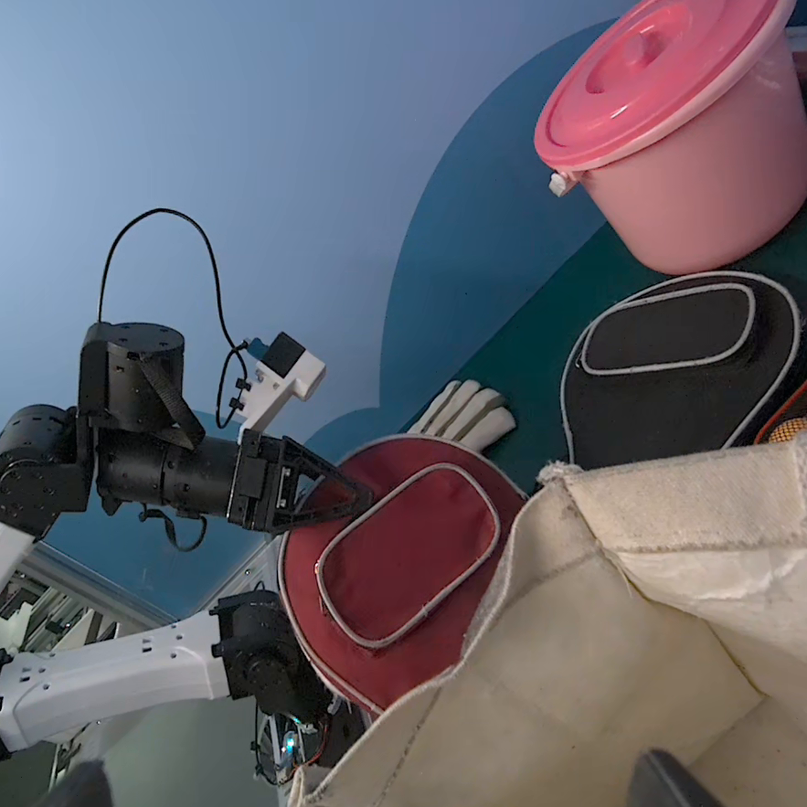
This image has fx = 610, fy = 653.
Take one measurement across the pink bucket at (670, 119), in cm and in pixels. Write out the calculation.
Physical size ≈ 23.1 cm
Edge pixels: (614, 24), (802, 203)
Size in pixels = sqrt((802 - 614)^2 + (203 - 24)^2) = 260 px
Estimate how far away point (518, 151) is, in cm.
75.1
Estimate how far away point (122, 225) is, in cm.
70.9
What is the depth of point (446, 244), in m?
0.79
